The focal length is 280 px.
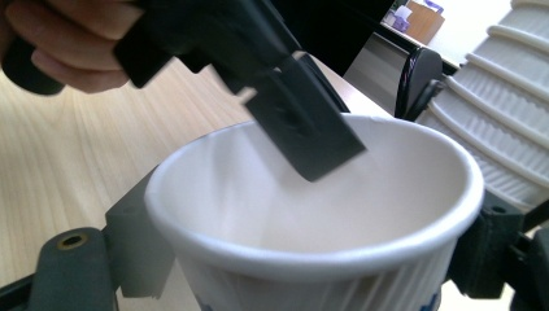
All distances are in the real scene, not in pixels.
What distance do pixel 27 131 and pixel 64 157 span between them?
31mm

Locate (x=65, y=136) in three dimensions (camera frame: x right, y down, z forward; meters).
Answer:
(-0.141, -0.013, 0.188)

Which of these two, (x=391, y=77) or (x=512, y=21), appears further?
(x=391, y=77)

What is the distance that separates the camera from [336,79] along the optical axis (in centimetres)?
58.9

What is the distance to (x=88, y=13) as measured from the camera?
0.325ft

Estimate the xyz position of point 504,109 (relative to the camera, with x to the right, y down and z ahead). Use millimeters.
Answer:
(103, -21, 126)

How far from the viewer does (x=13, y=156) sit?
163mm

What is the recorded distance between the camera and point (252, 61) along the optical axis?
0.255ft

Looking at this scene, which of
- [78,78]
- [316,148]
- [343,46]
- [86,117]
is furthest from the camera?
[343,46]

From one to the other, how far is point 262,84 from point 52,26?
8.6 cm

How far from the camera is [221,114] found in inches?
11.52

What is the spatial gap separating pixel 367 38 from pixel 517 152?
141.2 cm

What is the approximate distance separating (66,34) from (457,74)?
0.607 feet

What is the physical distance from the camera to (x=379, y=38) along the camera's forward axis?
4.771ft

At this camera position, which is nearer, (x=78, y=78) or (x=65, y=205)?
(x=78, y=78)

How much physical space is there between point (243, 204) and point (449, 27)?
15.344 ft

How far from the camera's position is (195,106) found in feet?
0.931

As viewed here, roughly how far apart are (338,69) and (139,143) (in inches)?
53.20

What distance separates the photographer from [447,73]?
3.644ft

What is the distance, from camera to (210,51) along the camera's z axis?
0.246ft

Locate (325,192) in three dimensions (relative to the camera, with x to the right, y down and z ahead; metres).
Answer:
(0.017, 0.013, 0.097)

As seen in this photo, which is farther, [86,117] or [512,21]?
[86,117]

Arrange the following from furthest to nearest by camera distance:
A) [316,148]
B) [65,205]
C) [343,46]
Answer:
[343,46]
[65,205]
[316,148]
